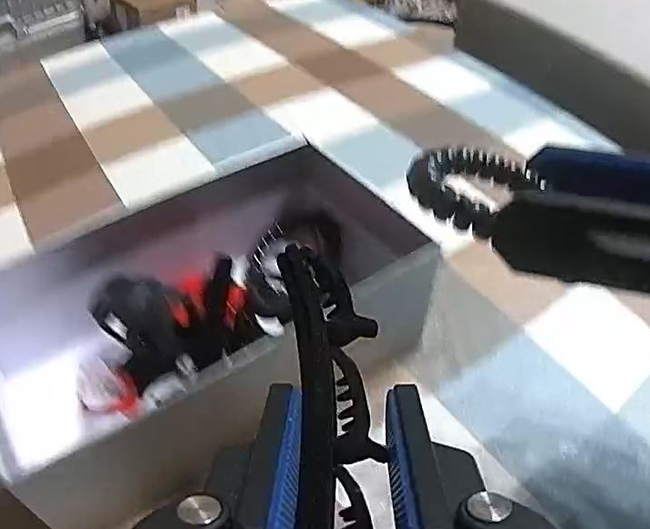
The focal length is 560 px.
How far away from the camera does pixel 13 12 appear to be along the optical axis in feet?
3.675

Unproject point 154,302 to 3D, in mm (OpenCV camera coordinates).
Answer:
(-68, 15, 217)

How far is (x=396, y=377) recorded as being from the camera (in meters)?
0.246

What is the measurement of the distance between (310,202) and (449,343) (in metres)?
0.099

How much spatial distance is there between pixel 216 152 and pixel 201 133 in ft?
0.095

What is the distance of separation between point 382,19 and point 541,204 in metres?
0.509

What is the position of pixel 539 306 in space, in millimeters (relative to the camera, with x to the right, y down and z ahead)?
(111, 22, 277)

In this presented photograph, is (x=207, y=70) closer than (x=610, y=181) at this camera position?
No

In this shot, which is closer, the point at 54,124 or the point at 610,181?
the point at 610,181

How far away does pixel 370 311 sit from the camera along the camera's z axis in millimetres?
209

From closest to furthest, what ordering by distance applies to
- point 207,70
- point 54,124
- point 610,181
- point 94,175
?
point 610,181
point 94,175
point 54,124
point 207,70

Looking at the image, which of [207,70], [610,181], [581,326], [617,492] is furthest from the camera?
[207,70]

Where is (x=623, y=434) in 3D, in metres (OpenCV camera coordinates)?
(0.136, 0.078, 0.223)

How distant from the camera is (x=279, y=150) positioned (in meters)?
0.262

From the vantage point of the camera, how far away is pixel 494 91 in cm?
44.7

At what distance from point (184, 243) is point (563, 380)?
7.51 inches

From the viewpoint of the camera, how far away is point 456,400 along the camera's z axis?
0.238m

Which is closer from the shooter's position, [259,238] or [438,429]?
[438,429]

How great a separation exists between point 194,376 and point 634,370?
21.0 centimetres

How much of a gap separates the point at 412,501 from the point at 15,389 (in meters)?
0.216

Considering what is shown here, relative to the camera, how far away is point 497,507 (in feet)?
0.247

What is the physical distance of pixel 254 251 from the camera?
287mm

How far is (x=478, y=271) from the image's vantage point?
0.295 m
